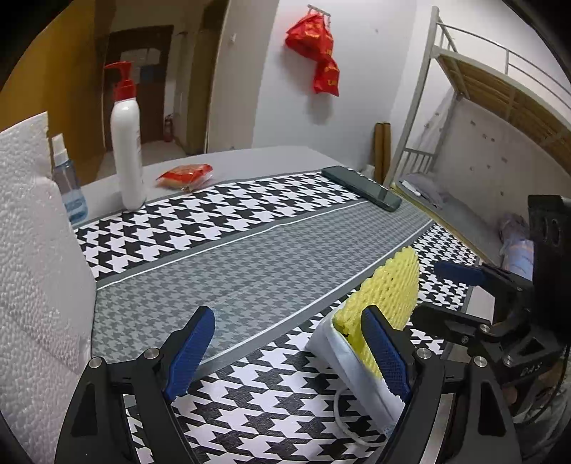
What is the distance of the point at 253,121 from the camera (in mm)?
1181

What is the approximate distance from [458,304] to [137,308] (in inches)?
13.92

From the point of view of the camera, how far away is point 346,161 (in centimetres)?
191.7

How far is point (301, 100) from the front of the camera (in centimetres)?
122.8

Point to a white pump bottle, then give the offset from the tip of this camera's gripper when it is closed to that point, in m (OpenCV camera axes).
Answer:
(127, 143), offset (-0.187, -0.158, 0.054)

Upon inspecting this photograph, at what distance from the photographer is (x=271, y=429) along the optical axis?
104 millimetres

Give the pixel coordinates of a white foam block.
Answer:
(36, 250)

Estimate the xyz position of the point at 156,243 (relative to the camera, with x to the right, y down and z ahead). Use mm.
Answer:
(-140, -5, 206)

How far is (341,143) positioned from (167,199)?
1803 mm

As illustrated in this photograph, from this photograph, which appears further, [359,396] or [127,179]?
[127,179]

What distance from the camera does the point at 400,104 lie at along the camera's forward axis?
175.1 cm

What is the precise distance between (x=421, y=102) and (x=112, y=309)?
257.6 centimetres

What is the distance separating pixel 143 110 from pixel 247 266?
374.8 centimetres

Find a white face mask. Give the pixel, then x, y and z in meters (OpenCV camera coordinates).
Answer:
[350, 353], at (0.037, 0.061, 0.114)

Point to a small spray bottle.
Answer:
[68,186]

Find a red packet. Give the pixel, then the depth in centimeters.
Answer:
[186,175], 28.8 centimeters

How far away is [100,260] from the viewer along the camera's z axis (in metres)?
0.170

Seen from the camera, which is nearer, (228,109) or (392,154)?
(228,109)

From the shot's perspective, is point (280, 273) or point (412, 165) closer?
point (280, 273)

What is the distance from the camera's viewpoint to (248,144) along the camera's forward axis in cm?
129.5

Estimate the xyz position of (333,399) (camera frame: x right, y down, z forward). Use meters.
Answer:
(0.032, 0.105, 0.125)

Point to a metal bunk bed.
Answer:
(510, 98)

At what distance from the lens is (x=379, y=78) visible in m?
1.443
